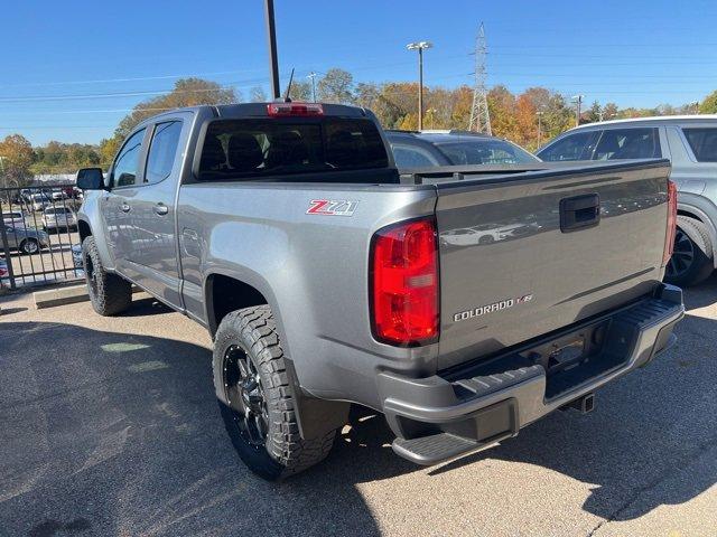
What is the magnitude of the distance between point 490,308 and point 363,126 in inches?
99.9

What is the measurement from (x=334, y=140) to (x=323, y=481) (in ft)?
8.08

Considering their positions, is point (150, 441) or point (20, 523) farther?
point (150, 441)

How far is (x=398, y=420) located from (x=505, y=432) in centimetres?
43

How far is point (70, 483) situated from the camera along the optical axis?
2.88m

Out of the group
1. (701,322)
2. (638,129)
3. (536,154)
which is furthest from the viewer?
(536,154)

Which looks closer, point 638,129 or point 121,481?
point 121,481

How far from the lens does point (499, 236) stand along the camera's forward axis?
6.94ft

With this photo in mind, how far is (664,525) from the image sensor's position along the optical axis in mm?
2420

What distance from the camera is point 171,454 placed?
312cm

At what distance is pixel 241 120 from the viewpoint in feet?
12.1

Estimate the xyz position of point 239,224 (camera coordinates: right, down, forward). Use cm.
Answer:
(-61, -22, 276)

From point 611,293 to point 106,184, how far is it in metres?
4.35

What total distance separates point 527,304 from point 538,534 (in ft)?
3.39

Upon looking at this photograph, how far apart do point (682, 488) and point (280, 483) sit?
2.01 meters

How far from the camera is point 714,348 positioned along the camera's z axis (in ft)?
14.6

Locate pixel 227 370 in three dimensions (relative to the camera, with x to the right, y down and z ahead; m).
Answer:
(-0.74, 0.58, 3.07)

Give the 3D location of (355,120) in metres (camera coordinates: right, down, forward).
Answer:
(-0.02, -1.16, 4.23)

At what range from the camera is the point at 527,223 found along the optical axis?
2.19 meters

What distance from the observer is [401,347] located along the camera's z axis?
78.9 inches

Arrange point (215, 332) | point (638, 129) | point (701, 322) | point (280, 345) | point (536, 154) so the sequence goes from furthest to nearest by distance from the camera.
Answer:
point (536, 154) → point (638, 129) → point (701, 322) → point (215, 332) → point (280, 345)

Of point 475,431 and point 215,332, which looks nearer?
point 475,431

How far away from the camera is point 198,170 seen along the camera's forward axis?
351 cm
